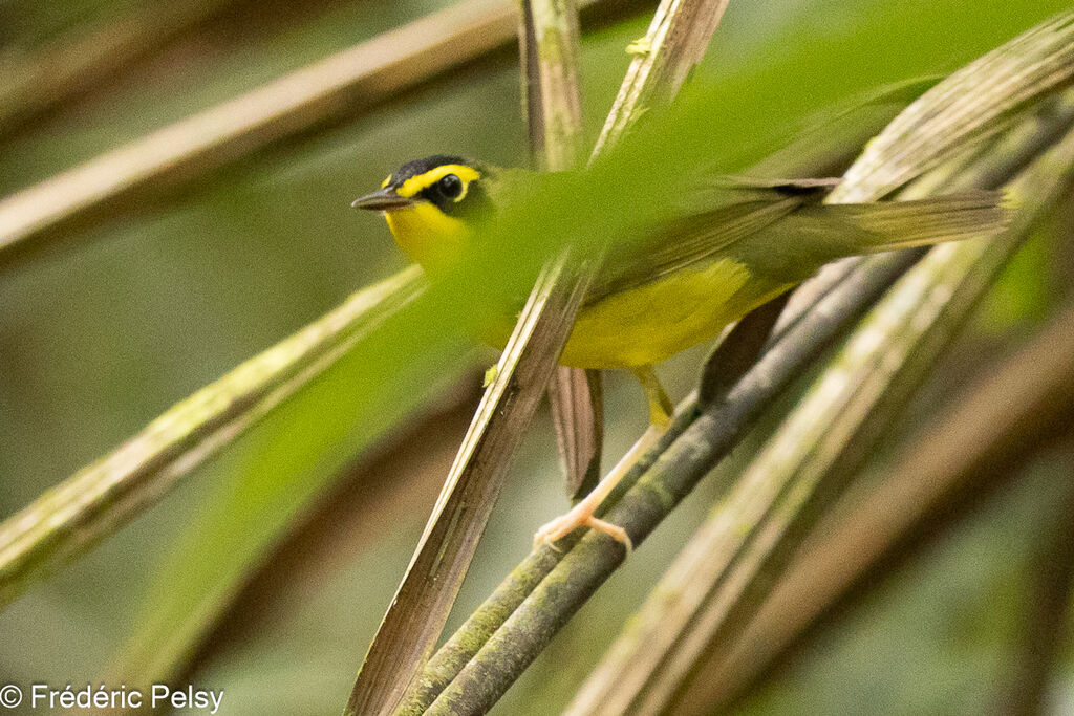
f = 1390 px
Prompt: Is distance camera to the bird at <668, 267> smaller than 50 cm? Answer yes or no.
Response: yes

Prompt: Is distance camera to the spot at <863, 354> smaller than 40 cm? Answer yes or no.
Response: yes

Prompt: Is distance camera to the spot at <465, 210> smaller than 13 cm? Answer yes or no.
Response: no

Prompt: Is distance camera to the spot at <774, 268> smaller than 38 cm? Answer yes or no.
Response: yes

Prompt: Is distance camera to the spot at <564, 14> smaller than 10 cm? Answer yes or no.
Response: no

